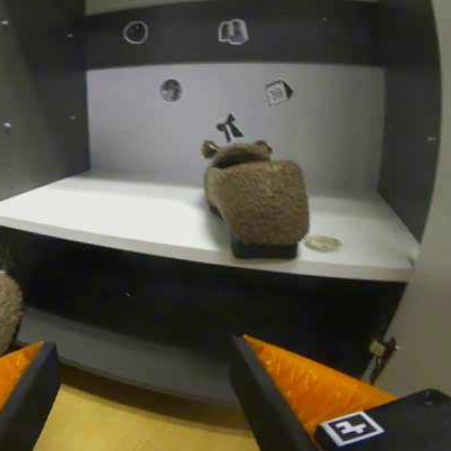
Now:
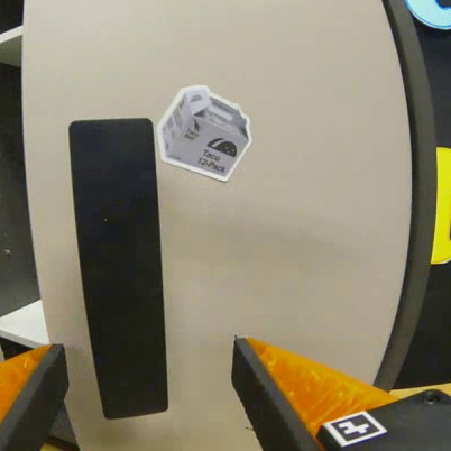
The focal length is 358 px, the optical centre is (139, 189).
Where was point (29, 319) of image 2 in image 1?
[28, 205]
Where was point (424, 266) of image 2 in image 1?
moved
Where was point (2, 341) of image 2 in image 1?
out of view
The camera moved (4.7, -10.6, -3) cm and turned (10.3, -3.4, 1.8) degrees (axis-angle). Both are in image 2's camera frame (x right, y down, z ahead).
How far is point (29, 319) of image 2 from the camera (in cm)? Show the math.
Same point in image 1: (28, 205)
Lens distortion: too large to triangulate
Depth by eye: about 49.2 cm
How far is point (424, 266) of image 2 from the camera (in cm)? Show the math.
Same point in image 1: it moved, so can't triangulate
Depth by eye: about 19.6 cm
